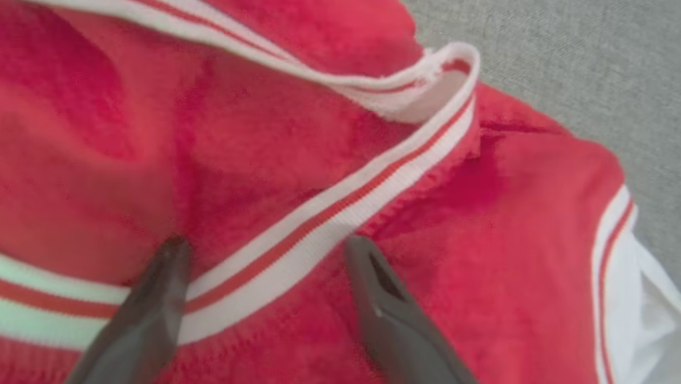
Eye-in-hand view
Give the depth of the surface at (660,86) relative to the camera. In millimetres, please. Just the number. 207
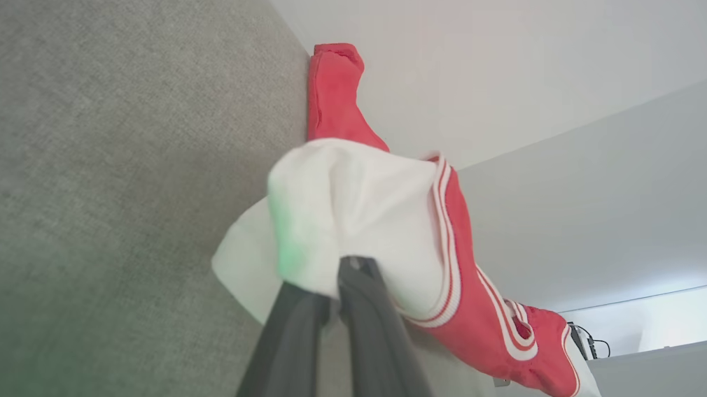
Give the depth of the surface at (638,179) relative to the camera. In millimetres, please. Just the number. 809
